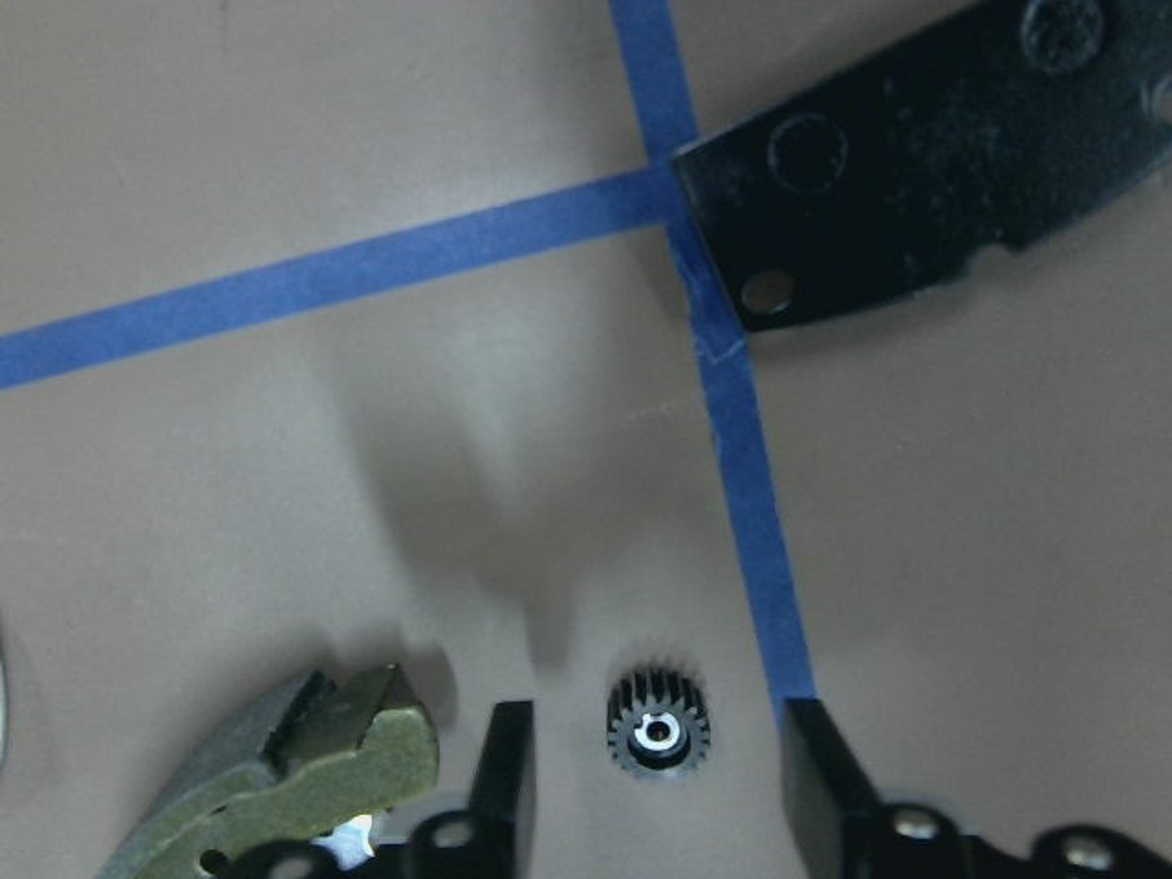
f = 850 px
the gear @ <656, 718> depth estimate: 7.0 inches
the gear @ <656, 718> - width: 0.8 inches
